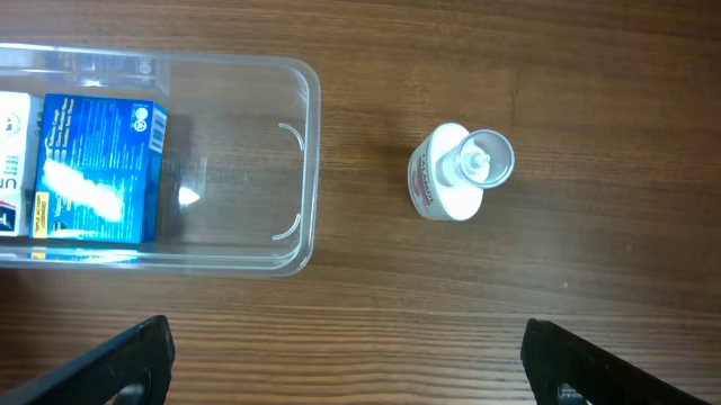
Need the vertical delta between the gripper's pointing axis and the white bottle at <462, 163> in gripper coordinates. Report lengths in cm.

1.0 cm up

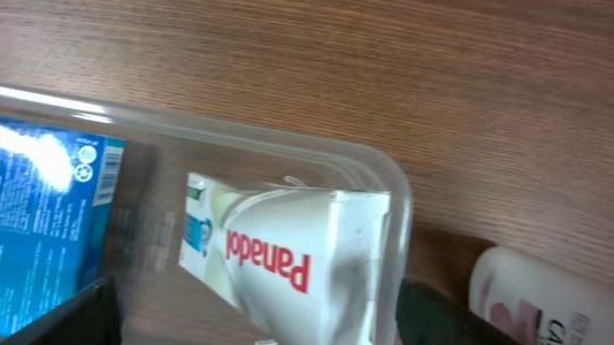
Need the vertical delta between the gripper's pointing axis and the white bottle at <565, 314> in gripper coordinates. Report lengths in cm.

3.8 cm down

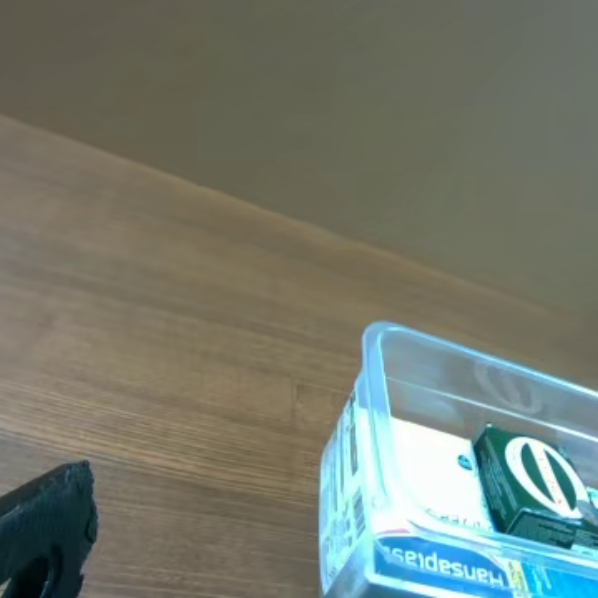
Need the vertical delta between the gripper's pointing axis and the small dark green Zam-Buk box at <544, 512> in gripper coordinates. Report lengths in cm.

15.8 cm down

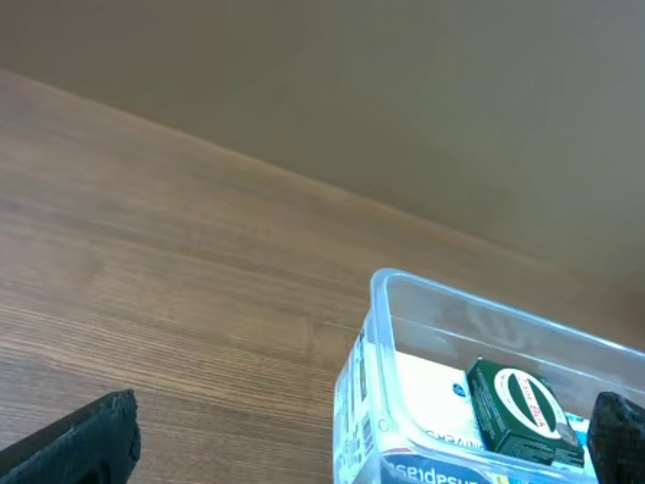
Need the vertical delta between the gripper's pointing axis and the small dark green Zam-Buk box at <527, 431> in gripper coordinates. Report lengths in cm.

15.8 cm down

